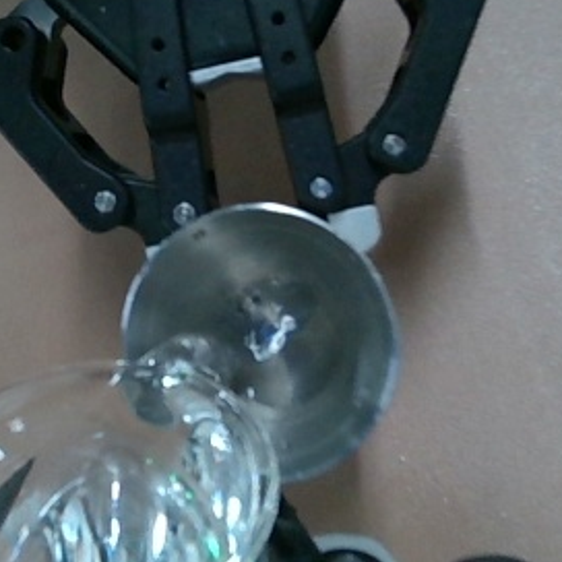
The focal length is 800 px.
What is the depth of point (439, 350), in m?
0.241
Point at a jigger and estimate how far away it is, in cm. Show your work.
Position in the image: (261, 323)
Edge pixels: (164, 241), (382, 412)
Apparent size = √((382 − 164)² + (412 − 241)²) = 277 px
Real size ≈ 4.8 cm
Distance from the camera = focal length × real size ÷ apparent size = 800 × 4.8 ÷ 277 = 13.9 cm
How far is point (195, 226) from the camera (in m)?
0.142
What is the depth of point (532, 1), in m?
0.264
